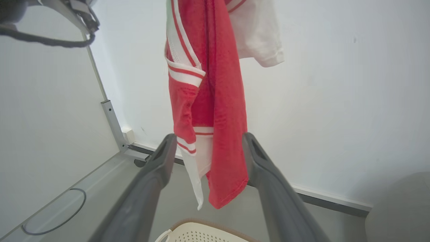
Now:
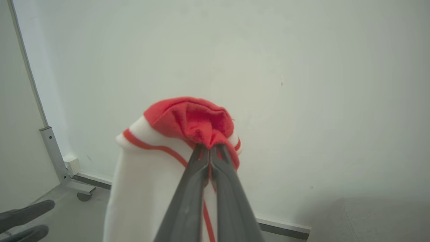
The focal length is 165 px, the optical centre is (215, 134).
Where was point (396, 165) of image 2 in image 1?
out of view
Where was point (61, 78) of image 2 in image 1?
[115, 53]
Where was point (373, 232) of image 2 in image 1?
out of view
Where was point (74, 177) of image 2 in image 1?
[130, 147]
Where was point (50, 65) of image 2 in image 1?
[105, 41]
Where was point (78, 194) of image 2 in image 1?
[135, 160]
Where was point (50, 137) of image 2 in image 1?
[110, 109]
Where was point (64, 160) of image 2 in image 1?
[122, 130]
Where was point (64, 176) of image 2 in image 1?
[123, 145]
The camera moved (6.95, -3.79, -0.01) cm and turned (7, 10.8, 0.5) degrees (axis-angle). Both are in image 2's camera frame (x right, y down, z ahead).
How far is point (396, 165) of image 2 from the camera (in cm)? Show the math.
Match in image 1: out of view, so can't triangulate
Depth: about 45.7 cm
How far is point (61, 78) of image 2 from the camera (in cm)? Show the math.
Match in image 1: (115, 53)
Lens distortion: too large to triangulate
Depth: about 70.2 cm
